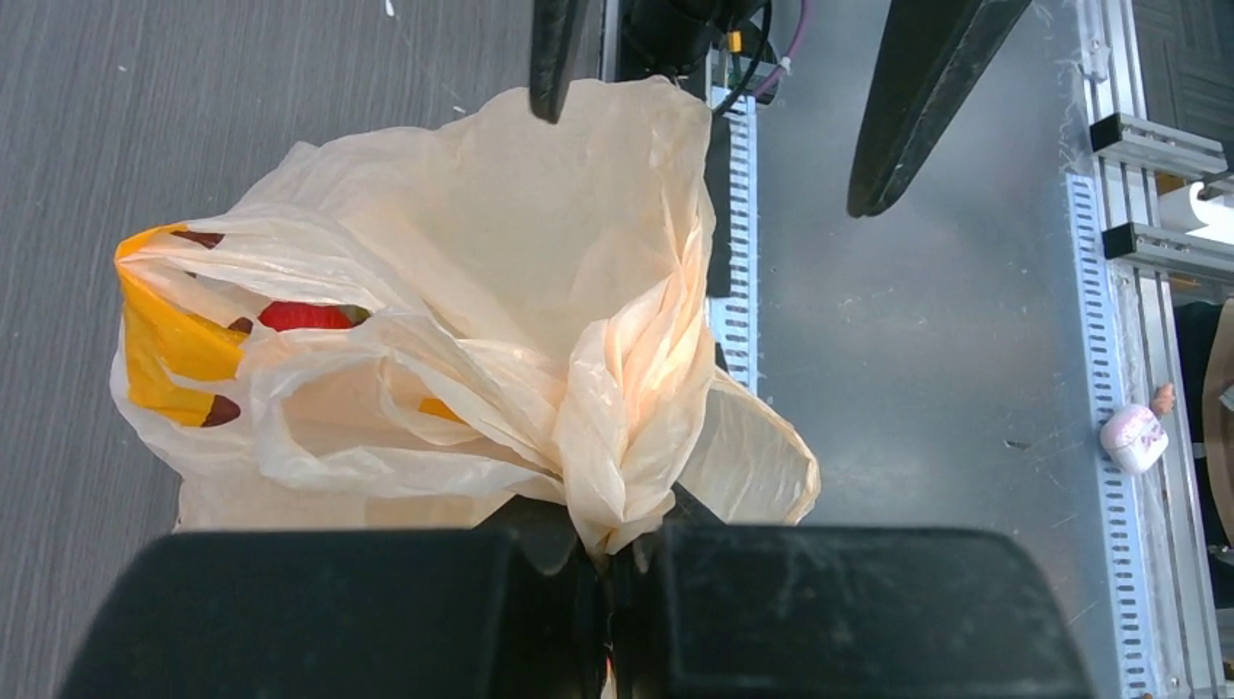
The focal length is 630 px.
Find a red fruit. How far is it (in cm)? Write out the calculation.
Pixel: (288, 313)
Opposite edges: (259, 316), (345, 316)
Span in pixels = 345 - 259 = 86 px
Real span ≈ 1.8 cm
Distance = focal length × real span / span in pixels = 630 × 1.8 / 86 = 13.2 cm
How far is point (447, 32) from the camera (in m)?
0.436
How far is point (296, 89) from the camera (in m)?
0.397
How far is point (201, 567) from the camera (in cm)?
3.3
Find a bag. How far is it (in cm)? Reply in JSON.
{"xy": [293, 414], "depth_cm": 12.6}
